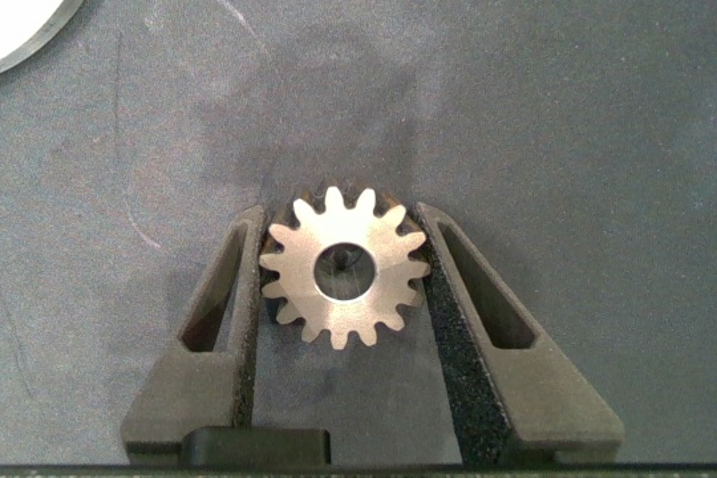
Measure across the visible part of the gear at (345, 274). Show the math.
Actual span ≈ 3.7 cm
Endpoints: (338, 187), (351, 331)
Span in pixels = √((351 − 338)² + (331 − 187)²) = 145 px
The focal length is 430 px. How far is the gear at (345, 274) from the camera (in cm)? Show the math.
Depth = focal length × actual span ÷ span in pixels = 430 × 3.7 ÷ 145 = 11.0 cm
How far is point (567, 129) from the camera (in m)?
0.120
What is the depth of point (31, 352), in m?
0.146
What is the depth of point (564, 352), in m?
0.138
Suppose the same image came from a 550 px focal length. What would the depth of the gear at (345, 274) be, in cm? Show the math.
Depth = focal length × actual span ÷ span in pixels = 550 × 3.7 ÷ 145 = 14.0 cm
